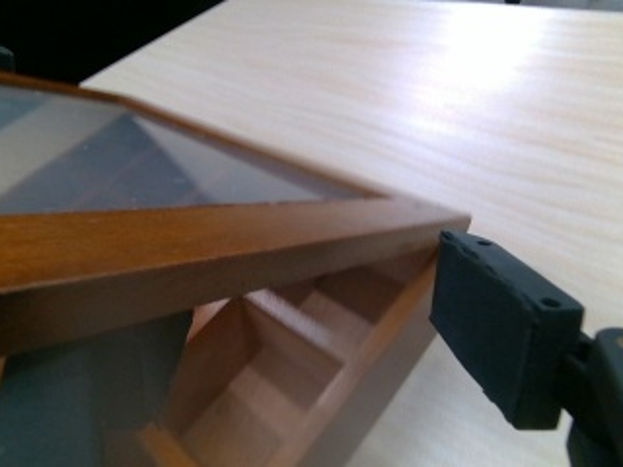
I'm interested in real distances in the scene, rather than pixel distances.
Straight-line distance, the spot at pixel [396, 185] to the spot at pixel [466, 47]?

8 in

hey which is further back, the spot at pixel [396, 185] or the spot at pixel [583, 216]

the spot at pixel [396, 185]

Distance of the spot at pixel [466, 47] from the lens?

15 in

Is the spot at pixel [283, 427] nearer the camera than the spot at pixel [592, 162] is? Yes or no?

yes

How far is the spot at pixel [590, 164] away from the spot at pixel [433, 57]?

7 in

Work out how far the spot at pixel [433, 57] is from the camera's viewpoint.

15 in

